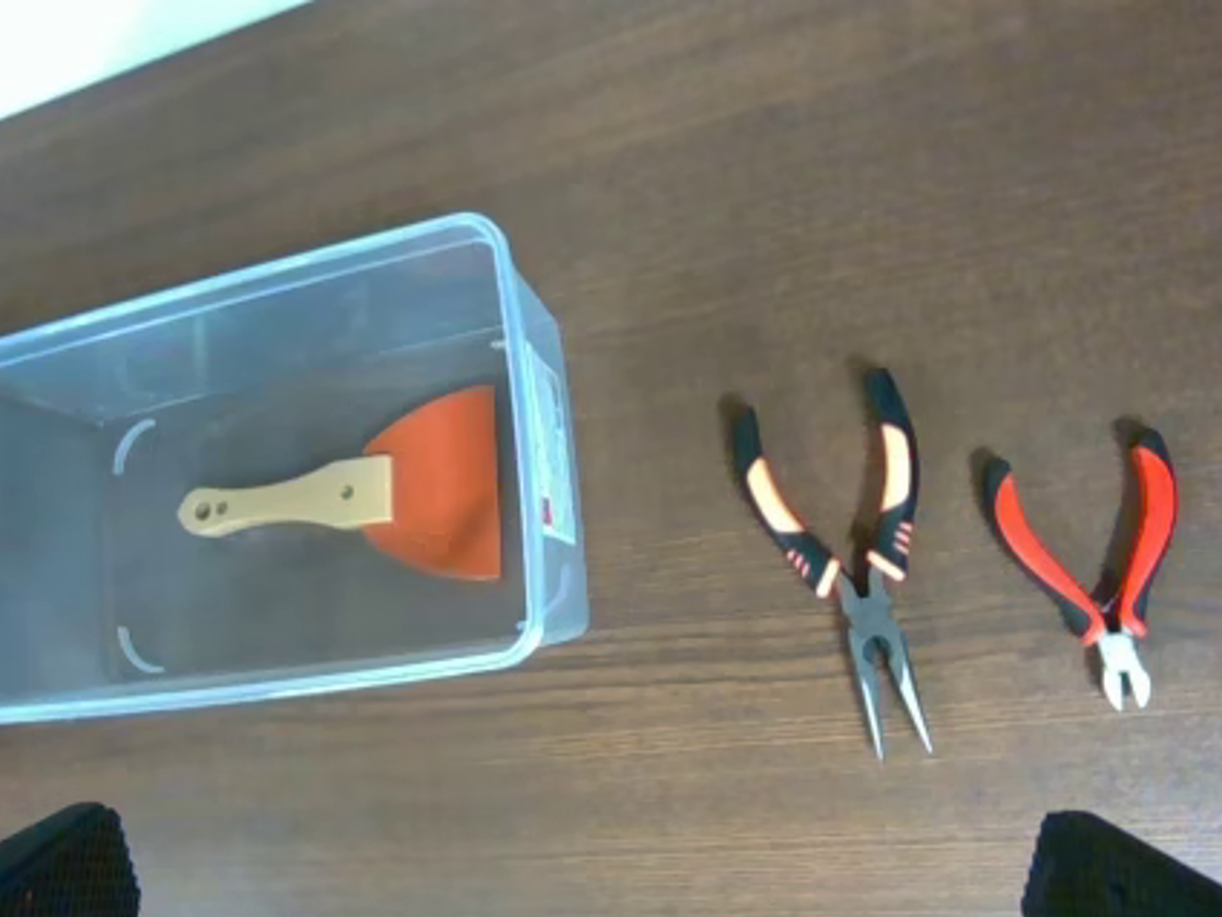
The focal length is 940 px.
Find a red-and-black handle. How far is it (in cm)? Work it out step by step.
Position in the image: (889, 556)
Edges: (894, 378), (894, 576)
Size in the image = 576 - 378 = 198 px
Real size ≈ 8.6 cm
Distance from the camera = focal length * real size / size in the image = 940 * 8.6 / 198 = 40.8 cm
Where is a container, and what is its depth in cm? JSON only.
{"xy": [225, 383], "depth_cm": 52.2}
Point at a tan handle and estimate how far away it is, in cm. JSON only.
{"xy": [340, 498], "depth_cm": 47.5}
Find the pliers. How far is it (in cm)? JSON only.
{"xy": [878, 636], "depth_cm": 39.7}
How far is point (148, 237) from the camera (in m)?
0.564
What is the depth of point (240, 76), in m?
0.558
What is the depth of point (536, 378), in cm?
39.5
